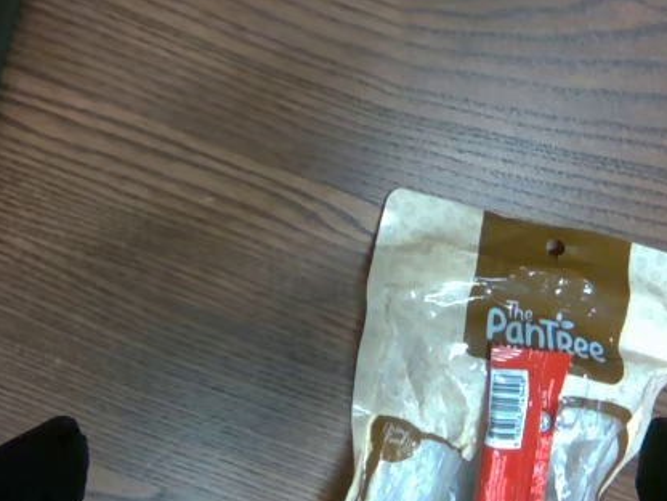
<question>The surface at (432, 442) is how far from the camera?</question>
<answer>Maybe 22.6 cm.</answer>
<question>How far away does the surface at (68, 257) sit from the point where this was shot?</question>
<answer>I'd estimate 23.8 cm.</answer>
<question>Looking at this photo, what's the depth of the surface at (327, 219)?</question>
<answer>Looks like 23.4 cm.</answer>
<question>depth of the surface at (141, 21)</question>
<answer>About 22.6 cm from the camera.</answer>
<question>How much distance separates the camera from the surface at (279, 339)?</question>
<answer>Estimated at 24.0 cm.</answer>
